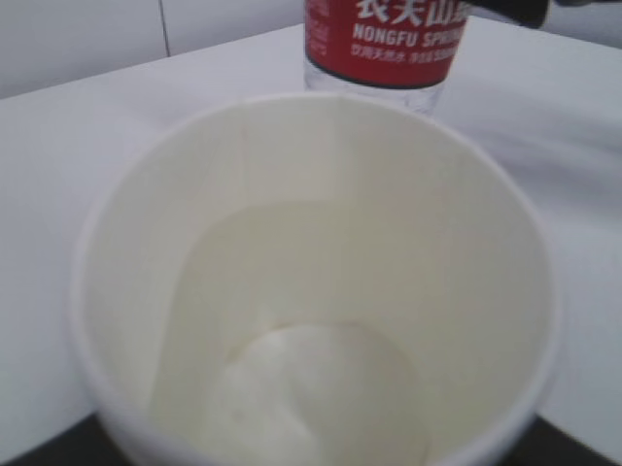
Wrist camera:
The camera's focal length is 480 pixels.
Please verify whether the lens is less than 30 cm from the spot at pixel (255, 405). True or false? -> True
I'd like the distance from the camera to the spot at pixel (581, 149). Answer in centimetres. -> 31.8 cm
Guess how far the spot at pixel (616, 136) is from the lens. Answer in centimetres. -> 33.8 cm
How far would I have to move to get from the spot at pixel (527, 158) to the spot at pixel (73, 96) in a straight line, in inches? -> 12.4 in
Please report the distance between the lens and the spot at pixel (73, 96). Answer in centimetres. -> 34.7 cm
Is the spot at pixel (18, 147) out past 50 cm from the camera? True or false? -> False
